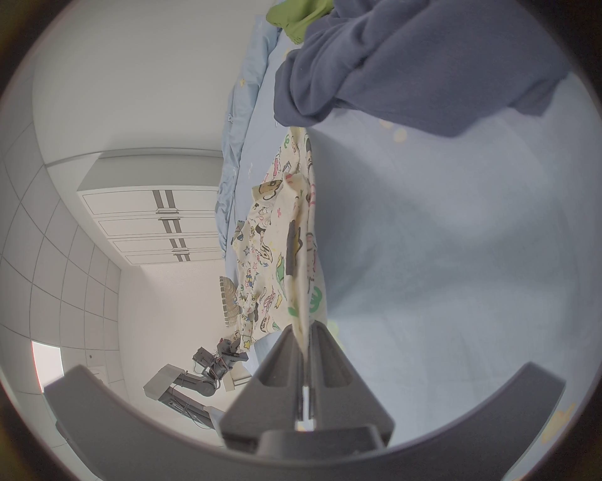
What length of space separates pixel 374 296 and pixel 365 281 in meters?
0.014

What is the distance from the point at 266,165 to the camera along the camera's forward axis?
0.325 meters

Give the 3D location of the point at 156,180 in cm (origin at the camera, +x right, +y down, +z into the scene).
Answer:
(-127.0, -53.8, 109.7)

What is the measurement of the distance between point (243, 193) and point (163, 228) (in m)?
1.631

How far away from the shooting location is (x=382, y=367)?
0.100m

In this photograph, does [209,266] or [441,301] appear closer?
[441,301]

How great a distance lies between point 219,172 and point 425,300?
177.8 cm

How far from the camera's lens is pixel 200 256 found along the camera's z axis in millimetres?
2220

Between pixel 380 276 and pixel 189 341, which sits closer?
pixel 380 276

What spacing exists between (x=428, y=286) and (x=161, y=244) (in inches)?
96.99

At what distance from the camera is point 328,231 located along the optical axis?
16.0 centimetres

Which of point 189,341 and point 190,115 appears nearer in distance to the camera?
point 190,115

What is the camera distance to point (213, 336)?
103.62 inches

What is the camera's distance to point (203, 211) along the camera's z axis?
60.25 inches

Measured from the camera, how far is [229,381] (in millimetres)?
2385

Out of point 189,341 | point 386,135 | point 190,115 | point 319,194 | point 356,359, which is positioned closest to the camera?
point 386,135

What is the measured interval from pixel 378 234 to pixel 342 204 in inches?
1.80

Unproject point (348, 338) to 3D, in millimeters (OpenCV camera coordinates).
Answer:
(45, 92, 135)

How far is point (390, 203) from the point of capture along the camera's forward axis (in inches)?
3.94

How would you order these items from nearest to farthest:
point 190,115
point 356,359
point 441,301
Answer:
point 441,301
point 356,359
point 190,115

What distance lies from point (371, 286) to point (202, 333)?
3502 millimetres

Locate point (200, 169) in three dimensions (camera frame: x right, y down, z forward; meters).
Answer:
(-0.983, -0.710, 1.381)

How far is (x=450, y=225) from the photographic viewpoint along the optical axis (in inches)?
2.68
